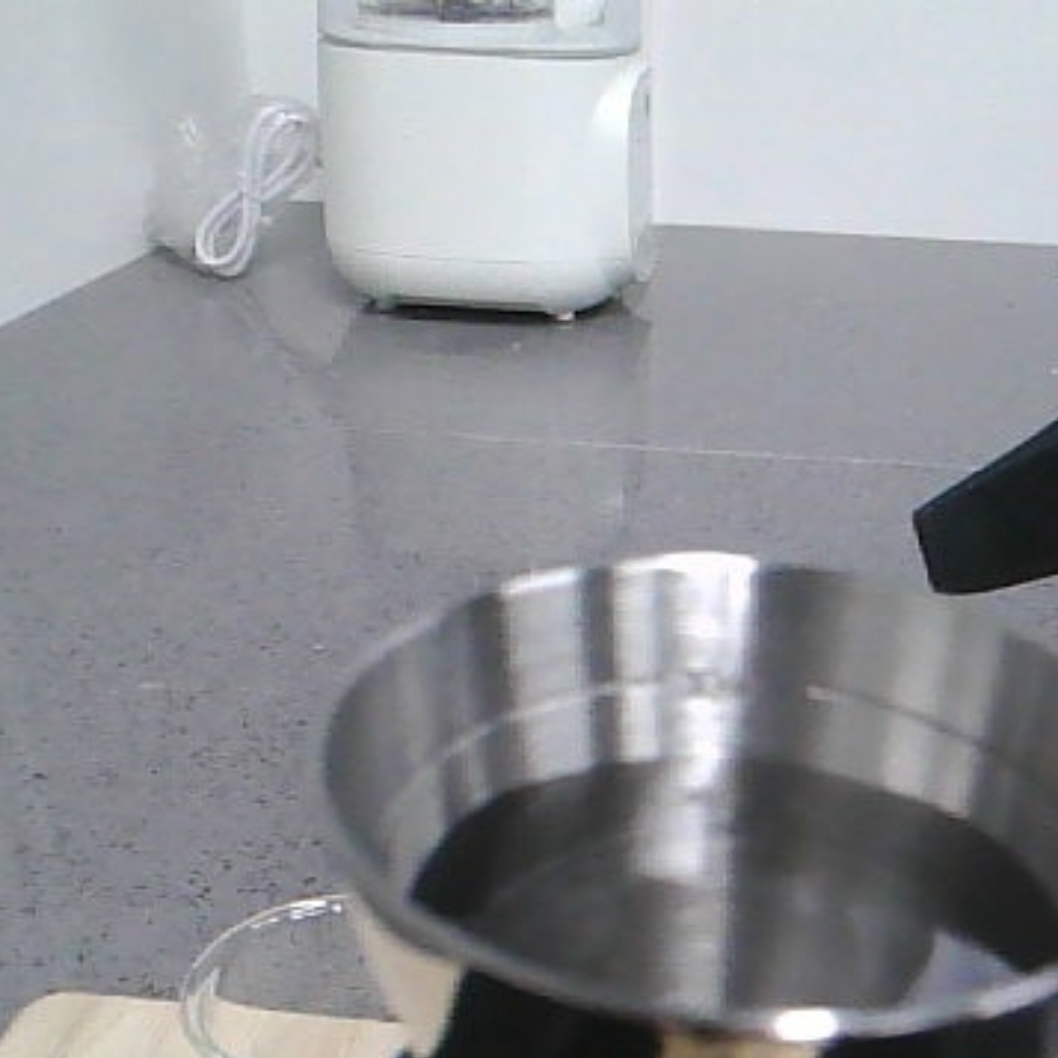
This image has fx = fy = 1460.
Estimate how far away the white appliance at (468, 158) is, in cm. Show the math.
True size ~ 18.9 cm
Endpoints: (324, 158), (647, 158)
Size in the image = 647 - 324 = 323 px
Depth = focal length * true size / size in the image = 1460 * 18.9 / 323 = 85.4 cm
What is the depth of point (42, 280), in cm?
86.5
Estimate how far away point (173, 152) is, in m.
0.971
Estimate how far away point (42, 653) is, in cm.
49.9
